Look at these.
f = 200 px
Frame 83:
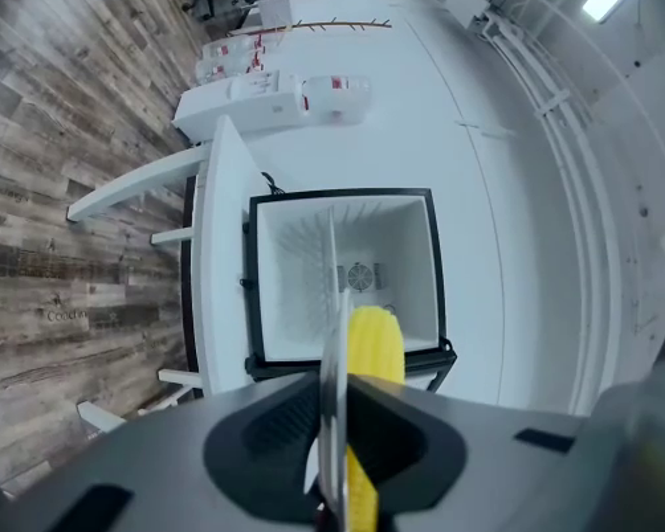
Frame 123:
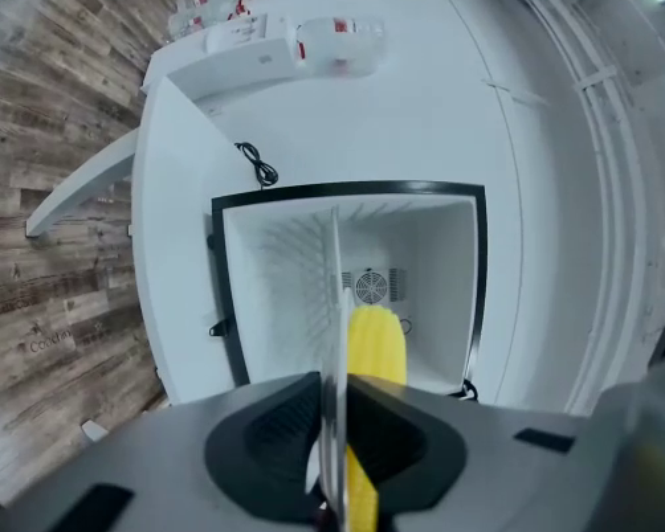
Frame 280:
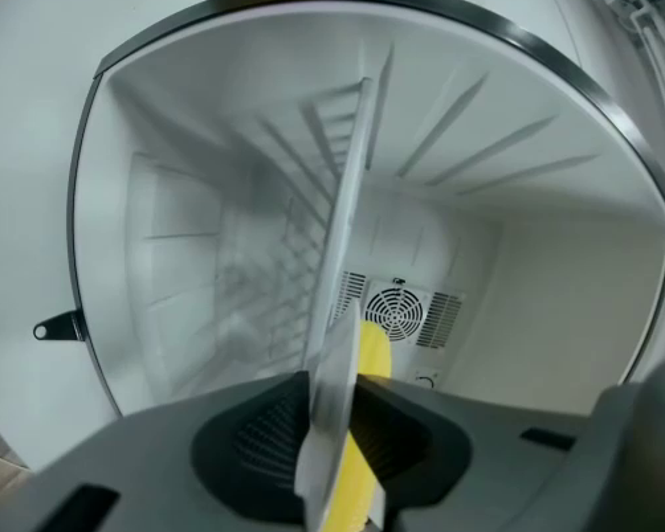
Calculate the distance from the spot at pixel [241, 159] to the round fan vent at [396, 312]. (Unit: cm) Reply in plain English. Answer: The actual distance between the spot at pixel [241, 159] and the round fan vent at [396, 312] is close to 29.5 centimetres.
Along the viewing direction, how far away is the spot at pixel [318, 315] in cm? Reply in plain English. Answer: The spot at pixel [318, 315] lies at roughly 11.2 centimetres from the camera.
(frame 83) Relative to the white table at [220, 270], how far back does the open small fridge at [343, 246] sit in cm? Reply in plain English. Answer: Depth-wise, the open small fridge at [343, 246] exceeds the white table at [220, 270] by 31.0 centimetres.
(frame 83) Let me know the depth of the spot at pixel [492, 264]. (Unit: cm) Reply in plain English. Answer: Relative to the camera, the spot at pixel [492, 264] sits at a depth of 115.1 centimetres.
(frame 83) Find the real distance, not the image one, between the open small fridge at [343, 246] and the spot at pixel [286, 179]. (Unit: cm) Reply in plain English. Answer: The segment joining the open small fridge at [343, 246] and the spot at pixel [286, 179] has a length of 76.9 centimetres.
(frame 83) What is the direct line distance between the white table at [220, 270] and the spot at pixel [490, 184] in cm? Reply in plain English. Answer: The straight-line distance between the white table at [220, 270] and the spot at pixel [490, 184] is 178.0 centimetres.
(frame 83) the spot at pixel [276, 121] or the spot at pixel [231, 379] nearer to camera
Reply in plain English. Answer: In the comparison between the spot at pixel [276, 121] and the spot at pixel [231, 379], the closer to the camera is the spot at pixel [231, 379].
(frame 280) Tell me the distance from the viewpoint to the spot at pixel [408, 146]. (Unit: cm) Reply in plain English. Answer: The range from the camera to the spot at pixel [408, 146] is 14.0 centimetres.
